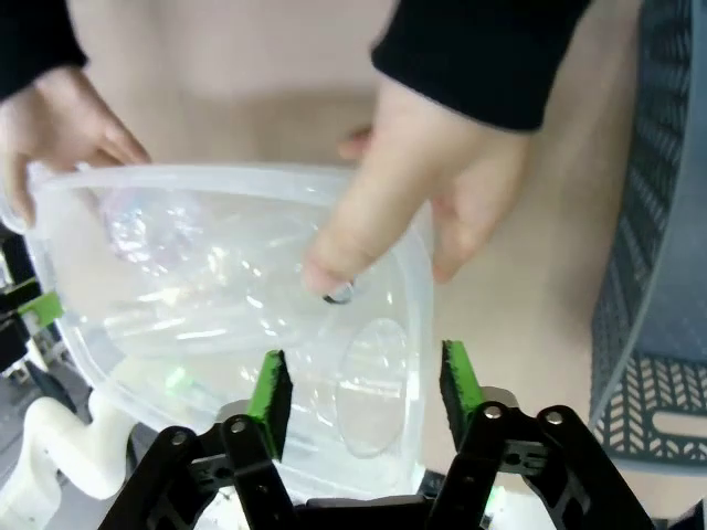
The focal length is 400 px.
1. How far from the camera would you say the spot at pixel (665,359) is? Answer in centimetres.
27.1
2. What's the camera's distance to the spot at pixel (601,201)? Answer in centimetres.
24.9
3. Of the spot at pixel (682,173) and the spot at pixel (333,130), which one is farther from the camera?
spot at pixel (333,130)
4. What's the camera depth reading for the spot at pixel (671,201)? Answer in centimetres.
13.1
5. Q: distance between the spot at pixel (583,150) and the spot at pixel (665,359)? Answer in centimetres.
20.0
